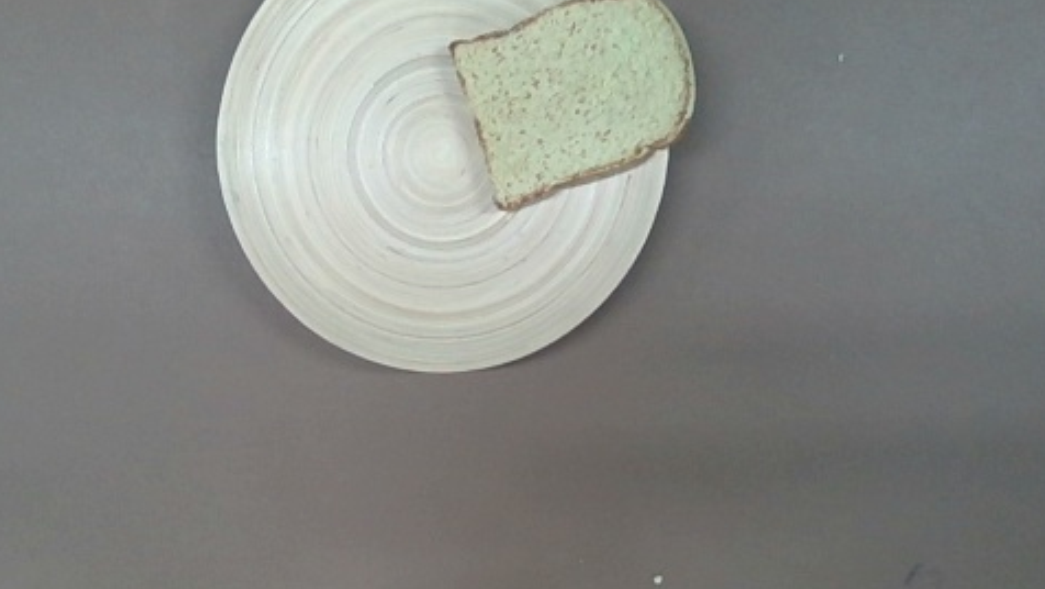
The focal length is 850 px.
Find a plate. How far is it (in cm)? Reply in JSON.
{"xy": [352, 165], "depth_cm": 60.6}
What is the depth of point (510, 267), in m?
0.61
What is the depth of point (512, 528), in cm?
65.1
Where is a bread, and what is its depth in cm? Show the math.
Location: (580, 89)
Edges: (478, 127), (688, 51)
Size in pixels = √((688 − 478)² + (127 − 51)²) = 223 px
Actual size ≈ 14.1 cm
Distance from the camera = focal length × actual size ÷ size in pixels = 850 × 14.1 ÷ 223 = 53.7 cm
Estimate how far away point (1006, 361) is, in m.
0.61
